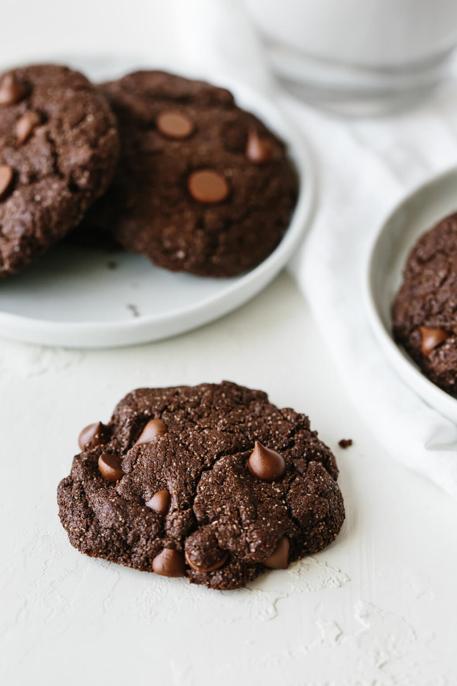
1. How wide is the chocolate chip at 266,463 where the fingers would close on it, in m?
approximately 0.011 m
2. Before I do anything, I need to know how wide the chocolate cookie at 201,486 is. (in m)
approximately 0.077 m
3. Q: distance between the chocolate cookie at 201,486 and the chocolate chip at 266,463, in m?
approximately 0.019 m
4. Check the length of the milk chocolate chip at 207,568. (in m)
approximately 0.010 m
